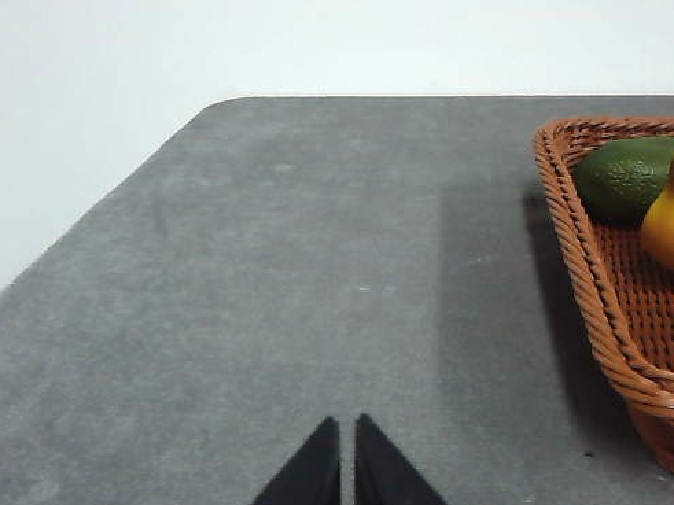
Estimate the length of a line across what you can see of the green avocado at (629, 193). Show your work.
Real span ≈ 5.5 cm
Opposite edges: (626, 139), (632, 225)
Span in the image = sqrt((632 - 626)^2 + (225 - 139)^2) = 86 px
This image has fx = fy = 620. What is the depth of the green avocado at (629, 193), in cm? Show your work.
Distance from the camera = focal length * real span / span in the image = 620 * 5.5 / 86 = 39.7 cm
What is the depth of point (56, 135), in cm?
77.6
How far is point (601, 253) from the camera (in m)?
0.38
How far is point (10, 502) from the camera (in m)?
0.26
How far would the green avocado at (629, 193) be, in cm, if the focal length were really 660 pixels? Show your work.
Distance from the camera = focal length * real span / span in the image = 660 * 5.5 / 86 = 42.2 cm
